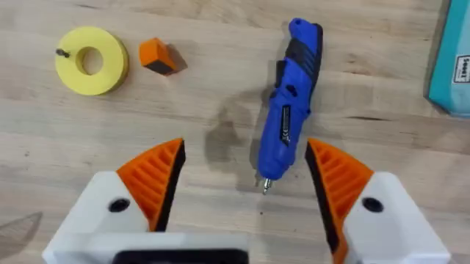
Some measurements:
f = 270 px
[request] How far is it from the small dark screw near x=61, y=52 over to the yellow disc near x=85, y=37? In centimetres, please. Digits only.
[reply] 3.5
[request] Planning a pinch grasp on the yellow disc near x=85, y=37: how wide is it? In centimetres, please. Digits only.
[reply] 9.2
